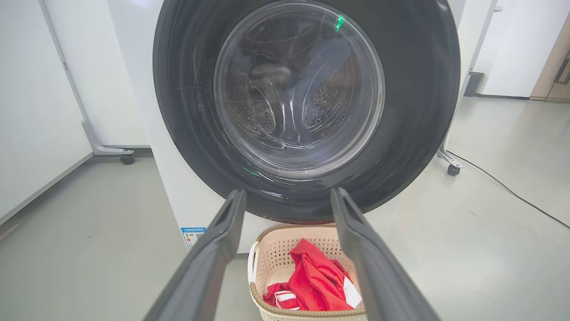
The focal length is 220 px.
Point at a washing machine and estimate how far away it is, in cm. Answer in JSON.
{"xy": [295, 92], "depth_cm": 44.2}
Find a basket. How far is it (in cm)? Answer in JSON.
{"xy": [270, 261], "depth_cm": 54.0}
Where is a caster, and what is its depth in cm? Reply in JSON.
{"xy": [452, 170], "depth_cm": 104.9}
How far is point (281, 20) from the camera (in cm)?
35.7
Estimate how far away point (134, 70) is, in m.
0.373
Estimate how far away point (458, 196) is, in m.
0.889
